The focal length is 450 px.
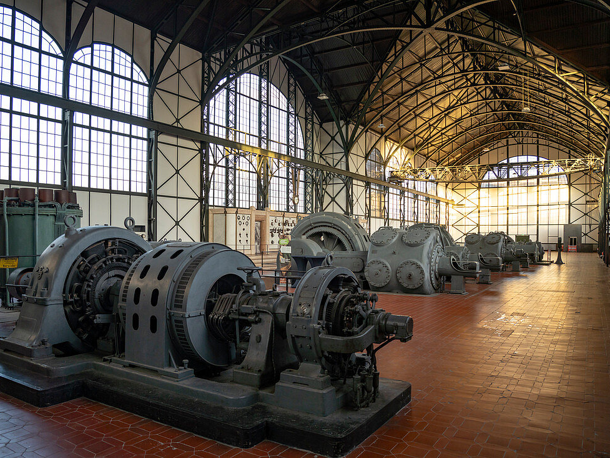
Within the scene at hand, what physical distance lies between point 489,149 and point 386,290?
3935 cm

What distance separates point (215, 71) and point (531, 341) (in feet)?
64.1

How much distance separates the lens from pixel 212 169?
2208cm

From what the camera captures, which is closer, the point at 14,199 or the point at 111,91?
the point at 14,199

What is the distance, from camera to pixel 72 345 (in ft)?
17.5

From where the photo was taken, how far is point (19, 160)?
48.2 feet

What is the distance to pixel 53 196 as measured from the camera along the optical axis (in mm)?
9589

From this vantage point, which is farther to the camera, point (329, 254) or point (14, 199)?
point (14, 199)

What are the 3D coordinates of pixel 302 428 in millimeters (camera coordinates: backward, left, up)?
(-3439, 19, -1514)

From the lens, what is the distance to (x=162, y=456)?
3340mm

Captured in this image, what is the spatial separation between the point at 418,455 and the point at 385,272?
9.54 m

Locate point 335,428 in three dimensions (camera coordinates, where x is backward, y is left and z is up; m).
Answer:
(-3.43, -0.23, -1.51)

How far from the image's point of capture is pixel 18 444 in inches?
139

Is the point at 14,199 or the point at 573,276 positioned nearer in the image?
the point at 14,199

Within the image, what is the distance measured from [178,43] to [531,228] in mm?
39361

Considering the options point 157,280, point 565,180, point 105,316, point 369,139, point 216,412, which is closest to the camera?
point 216,412

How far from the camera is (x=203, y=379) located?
14.0 ft

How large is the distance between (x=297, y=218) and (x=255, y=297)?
21869 mm

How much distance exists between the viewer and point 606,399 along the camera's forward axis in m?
4.49

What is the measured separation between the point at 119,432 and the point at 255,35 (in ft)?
65.3

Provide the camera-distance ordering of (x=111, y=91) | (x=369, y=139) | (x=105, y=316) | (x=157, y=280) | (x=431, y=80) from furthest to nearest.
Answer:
(x=369, y=139) > (x=431, y=80) > (x=111, y=91) > (x=105, y=316) > (x=157, y=280)

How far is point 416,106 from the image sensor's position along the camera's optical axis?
31.2 metres

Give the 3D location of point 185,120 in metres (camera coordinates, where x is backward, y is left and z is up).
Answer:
(-20.75, 5.46, 4.97)
